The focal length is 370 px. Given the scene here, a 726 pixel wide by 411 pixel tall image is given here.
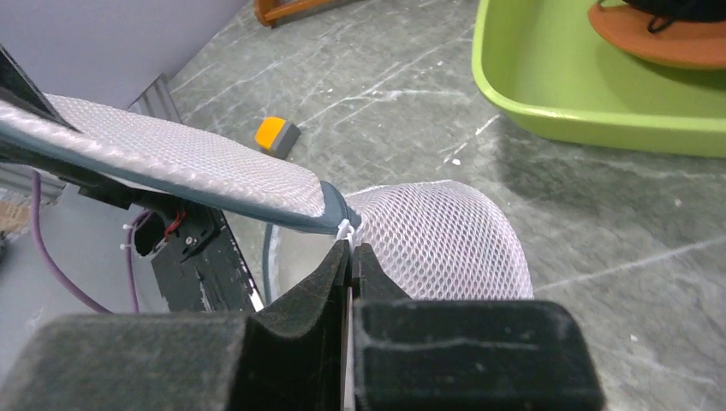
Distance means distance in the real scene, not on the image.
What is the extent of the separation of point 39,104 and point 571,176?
34.8 cm

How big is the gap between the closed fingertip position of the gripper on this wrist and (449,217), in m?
0.061

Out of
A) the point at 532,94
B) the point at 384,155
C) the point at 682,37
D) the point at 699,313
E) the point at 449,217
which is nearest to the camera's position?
the point at 449,217

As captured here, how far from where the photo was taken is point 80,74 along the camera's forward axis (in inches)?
23.98

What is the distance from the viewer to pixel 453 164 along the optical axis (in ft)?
1.215

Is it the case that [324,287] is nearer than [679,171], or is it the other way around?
[324,287]

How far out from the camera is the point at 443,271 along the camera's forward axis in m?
0.170

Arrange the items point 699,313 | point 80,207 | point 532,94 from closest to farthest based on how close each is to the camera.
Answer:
point 699,313 < point 532,94 < point 80,207

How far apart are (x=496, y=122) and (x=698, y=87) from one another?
0.157m

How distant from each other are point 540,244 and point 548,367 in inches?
12.16

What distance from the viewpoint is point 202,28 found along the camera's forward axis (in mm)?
655

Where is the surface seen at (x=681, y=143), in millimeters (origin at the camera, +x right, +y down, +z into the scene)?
(215, -42, 254)

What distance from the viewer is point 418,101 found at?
414 millimetres

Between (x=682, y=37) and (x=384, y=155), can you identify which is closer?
(x=682, y=37)

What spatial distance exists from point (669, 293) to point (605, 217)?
0.068 meters

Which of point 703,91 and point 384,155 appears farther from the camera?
point 384,155

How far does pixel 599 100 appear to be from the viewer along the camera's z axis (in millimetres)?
327

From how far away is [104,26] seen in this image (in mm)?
581

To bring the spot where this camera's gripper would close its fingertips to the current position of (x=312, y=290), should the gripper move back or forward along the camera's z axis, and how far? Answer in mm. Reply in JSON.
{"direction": "back", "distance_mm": 58}

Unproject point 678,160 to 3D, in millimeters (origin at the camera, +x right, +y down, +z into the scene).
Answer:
(242, -34, 288)

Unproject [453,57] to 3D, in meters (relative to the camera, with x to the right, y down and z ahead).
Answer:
(0.094, -0.164, 0.415)

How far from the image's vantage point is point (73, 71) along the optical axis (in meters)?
0.601

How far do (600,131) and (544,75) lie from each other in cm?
11.5

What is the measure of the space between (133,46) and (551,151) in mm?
669

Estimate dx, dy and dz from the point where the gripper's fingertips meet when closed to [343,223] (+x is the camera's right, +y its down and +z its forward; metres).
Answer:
(-0.005, -0.011, 0.004)

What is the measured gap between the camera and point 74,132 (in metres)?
0.118

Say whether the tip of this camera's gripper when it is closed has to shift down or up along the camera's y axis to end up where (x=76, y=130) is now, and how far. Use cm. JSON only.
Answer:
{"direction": "up", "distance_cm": 4.2}
